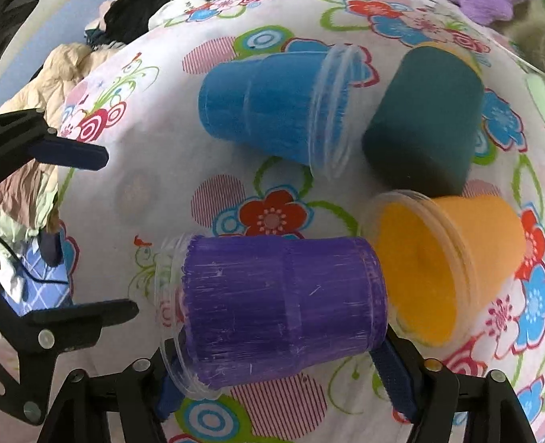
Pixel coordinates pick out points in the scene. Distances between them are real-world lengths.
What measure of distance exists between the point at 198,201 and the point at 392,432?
8.16 inches

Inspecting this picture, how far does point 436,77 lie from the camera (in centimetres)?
10.4

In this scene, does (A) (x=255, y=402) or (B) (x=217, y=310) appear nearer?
(B) (x=217, y=310)

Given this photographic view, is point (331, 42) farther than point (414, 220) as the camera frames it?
Yes

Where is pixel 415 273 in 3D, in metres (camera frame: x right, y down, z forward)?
(0.072, 0.025, 0.108)

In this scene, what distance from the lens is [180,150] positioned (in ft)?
0.556

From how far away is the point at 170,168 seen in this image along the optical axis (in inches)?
6.58

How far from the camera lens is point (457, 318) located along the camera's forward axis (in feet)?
0.198

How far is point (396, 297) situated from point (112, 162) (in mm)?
236

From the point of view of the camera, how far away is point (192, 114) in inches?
6.96

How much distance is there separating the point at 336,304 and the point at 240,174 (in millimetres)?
109

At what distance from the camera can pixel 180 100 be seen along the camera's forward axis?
0.601 feet

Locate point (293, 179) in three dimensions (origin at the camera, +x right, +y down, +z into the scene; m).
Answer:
(0.013, -0.026, 0.153)

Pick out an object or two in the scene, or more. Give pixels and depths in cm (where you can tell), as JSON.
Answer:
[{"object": "dark green cup", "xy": [425, 124], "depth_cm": 10.0}, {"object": "orange cup", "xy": [445, 265]}]

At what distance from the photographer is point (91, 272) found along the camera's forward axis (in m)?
0.158

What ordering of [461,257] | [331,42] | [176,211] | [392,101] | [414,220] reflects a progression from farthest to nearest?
[331,42]
[176,211]
[392,101]
[414,220]
[461,257]

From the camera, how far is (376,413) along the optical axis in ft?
0.364

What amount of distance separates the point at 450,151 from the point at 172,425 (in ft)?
0.816
